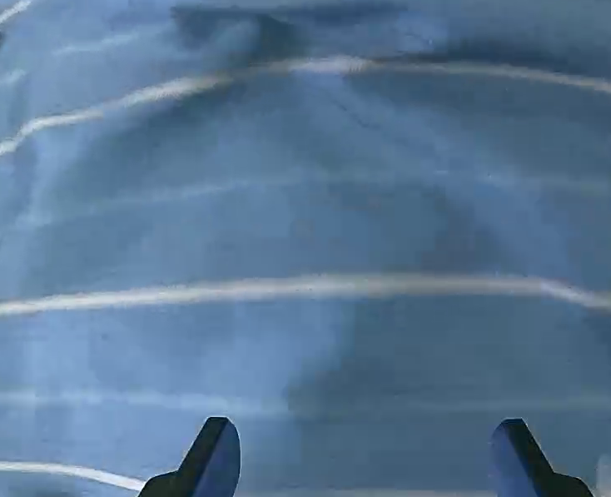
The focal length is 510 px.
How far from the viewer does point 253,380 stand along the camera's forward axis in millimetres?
159

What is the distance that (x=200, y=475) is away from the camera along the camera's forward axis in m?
0.086

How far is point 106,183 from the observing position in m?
0.183

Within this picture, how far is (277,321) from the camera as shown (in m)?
0.159

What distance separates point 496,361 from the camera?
0.469 ft

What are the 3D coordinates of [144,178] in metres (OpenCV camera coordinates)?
(-0.059, -0.026, 0.180)

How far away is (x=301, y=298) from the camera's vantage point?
0.158 m

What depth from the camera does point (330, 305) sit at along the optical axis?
15.6 centimetres

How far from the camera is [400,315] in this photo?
151 mm

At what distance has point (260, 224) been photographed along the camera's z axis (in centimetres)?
16.5

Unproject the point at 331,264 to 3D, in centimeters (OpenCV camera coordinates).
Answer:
(0.8, 0.5, 15.8)
